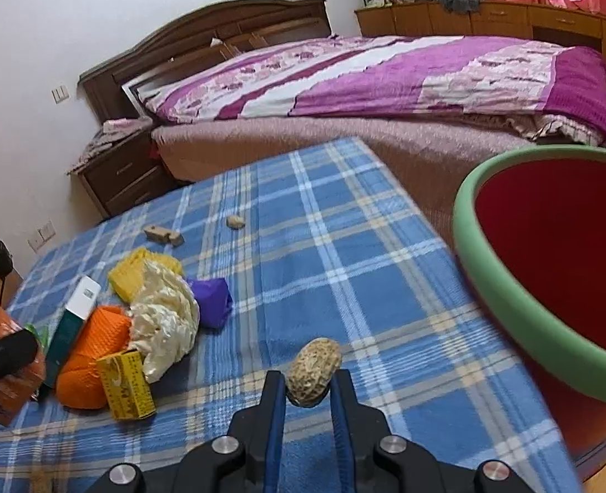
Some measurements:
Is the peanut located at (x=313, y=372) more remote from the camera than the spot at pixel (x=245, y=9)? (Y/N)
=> N
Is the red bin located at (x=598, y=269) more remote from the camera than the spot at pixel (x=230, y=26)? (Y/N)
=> N
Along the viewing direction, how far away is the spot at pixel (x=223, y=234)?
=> It's about 32.7cm away.
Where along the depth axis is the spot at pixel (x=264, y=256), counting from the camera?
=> Depth: 28.0cm.
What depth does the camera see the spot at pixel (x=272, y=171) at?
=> Looks like 42.0cm.
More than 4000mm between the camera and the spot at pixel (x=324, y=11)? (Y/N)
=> N
